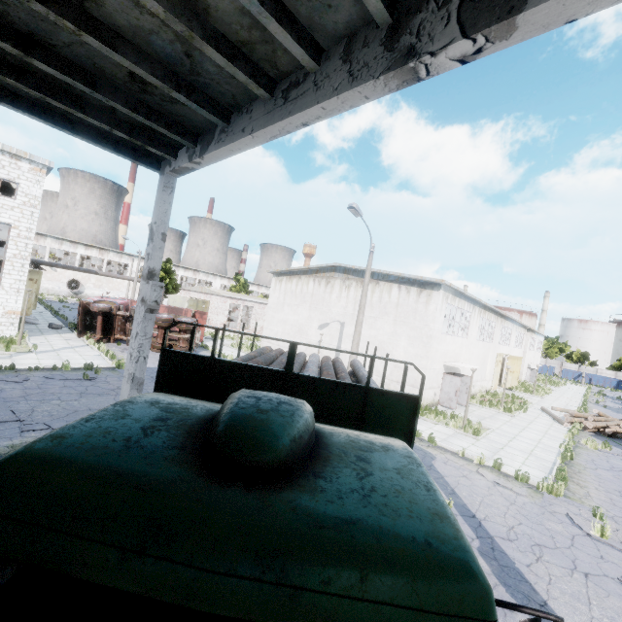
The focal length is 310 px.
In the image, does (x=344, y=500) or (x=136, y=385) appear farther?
(x=136, y=385)

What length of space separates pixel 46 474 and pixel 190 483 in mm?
771

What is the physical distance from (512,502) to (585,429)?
1738 cm

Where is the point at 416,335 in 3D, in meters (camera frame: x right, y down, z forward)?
(6.78, 1.59, 20.00)

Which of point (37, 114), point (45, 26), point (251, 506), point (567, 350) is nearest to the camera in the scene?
point (251, 506)

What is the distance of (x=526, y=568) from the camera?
6.95 meters

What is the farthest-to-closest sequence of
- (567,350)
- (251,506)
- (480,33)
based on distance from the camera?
(567,350) → (480,33) → (251,506)

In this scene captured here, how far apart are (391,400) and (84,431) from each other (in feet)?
10.0

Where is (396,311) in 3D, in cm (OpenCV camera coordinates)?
(579, 3, 2117)

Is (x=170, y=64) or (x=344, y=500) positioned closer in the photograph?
(x=344, y=500)

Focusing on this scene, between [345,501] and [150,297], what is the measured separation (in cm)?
717

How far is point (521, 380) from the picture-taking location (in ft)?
147

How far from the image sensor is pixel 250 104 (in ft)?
17.9

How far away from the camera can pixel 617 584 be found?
22.8ft

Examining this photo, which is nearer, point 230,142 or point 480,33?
point 480,33

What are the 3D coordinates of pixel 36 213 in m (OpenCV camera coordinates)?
(-17.28, -6.15, 19.58)

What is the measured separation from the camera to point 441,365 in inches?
830

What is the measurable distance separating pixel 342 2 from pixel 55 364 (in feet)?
58.5

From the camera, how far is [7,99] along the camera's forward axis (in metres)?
6.02

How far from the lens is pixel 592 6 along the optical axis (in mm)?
2506

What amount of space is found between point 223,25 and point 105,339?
2370 cm

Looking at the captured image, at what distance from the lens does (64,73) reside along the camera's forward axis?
199 inches

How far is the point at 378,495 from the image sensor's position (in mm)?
1979
